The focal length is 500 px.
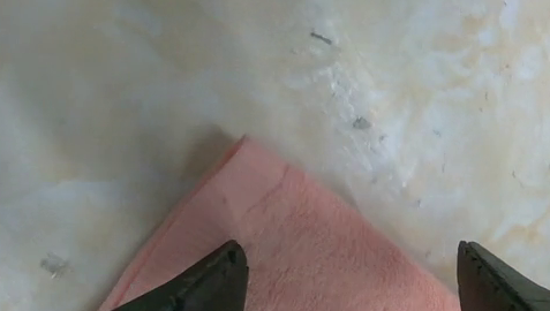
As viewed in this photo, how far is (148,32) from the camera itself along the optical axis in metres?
0.15

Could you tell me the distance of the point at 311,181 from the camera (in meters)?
0.17

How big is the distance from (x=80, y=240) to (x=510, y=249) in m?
0.16

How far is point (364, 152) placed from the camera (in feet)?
0.56

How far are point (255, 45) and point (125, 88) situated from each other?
40mm

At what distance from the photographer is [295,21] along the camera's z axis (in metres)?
0.16

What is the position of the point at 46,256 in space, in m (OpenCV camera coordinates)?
(-0.065, 0.029, 0.153)

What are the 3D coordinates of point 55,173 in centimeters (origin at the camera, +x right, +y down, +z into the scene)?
(-6.0, 0.5, 15.0)

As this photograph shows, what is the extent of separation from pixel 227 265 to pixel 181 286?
0.02m

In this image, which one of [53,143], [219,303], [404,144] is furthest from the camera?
[404,144]

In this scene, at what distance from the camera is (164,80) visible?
0.500 feet

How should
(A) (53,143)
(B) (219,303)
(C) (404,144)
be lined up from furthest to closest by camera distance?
(C) (404,144) > (A) (53,143) > (B) (219,303)

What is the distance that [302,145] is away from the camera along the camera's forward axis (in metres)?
0.17

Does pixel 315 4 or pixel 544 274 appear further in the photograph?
pixel 544 274

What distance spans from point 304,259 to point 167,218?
0.05 metres

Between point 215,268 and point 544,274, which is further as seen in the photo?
point 544,274

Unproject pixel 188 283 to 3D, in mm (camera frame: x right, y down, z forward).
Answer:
(-18, 28, 111)

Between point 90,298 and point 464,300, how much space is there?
0.11 metres

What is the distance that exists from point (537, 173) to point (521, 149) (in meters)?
0.01

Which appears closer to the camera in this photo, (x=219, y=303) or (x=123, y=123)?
(x=219, y=303)

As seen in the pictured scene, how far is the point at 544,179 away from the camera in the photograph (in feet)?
0.63

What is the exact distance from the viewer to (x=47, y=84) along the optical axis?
146mm

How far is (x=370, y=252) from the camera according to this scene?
175 millimetres
